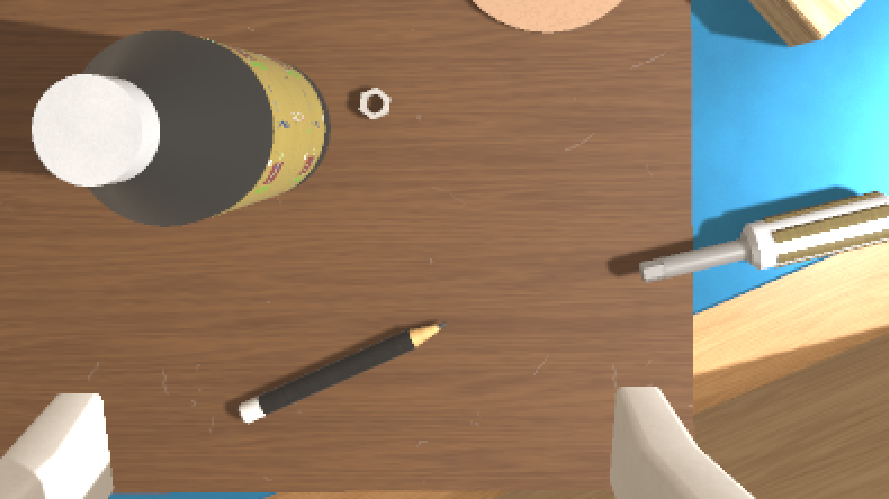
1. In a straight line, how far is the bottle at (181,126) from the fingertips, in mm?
143 mm
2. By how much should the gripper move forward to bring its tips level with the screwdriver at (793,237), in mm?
230 mm
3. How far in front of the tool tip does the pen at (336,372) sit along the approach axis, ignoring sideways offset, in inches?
9.5 in
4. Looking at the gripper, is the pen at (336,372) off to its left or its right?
left
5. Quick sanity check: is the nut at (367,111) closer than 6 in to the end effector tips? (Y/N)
N
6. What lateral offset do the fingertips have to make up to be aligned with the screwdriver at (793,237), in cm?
17.3 cm to the right
